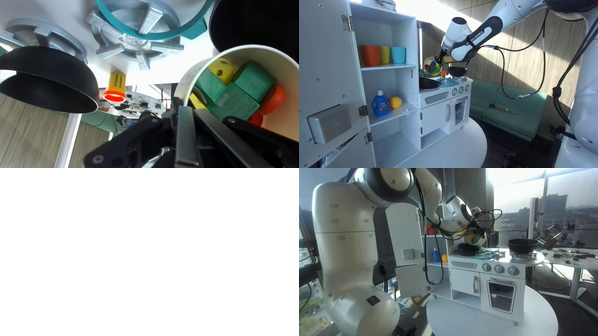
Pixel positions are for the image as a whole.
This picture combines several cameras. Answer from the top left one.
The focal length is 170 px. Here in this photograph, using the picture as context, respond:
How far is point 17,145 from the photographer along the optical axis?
1.898m

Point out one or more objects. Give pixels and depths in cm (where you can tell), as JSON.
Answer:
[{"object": "yellow ball", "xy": [222, 70], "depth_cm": 18.7}, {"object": "black bowl", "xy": [47, 77], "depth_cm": 22.2}, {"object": "white bowl", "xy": [279, 61]}, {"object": "teal ring lid", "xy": [149, 36]}]

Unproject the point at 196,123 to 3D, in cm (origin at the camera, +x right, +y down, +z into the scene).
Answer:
(3.7, 3.1, 13.7)

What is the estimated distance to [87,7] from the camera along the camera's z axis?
0.737ft

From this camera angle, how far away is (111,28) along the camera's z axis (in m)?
0.227

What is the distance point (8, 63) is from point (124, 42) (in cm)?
15.0

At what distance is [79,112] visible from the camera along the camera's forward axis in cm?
36.1

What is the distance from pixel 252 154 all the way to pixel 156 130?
56 millimetres

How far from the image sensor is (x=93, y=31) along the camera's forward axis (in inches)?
9.96

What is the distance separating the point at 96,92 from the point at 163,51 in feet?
0.439

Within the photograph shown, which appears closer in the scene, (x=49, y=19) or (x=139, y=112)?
(x=49, y=19)

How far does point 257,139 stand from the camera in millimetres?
106

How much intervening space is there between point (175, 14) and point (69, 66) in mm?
171

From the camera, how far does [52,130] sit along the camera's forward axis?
2.314 m

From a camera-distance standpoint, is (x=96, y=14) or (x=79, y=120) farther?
(x=79, y=120)

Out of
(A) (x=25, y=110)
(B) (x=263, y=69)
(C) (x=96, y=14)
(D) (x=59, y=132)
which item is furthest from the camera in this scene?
(D) (x=59, y=132)

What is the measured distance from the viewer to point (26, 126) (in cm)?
200.3

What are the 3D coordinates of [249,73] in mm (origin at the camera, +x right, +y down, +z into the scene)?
(102, -12, 175)
